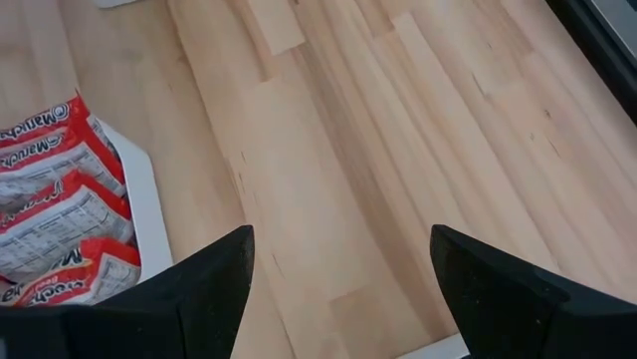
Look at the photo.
### Find the real distance, not the image one, between pixel (617, 136) and pixel (132, 48).
1) 251 mm 2) 538 mm 3) 1150 mm 4) 117 mm
2

### How far are pixel (439, 228) and pixel (624, 54) from each other?
1) 184 mm 2) 728 mm 3) 366 mm
3

### Along the viewing direction, how far away is pixel (191, 79)?
1) 652 mm 2) 374 mm
2

### Pick the farther one: pixel (617, 136) or pixel (132, 48).
1) pixel (132, 48) 2) pixel (617, 136)
1

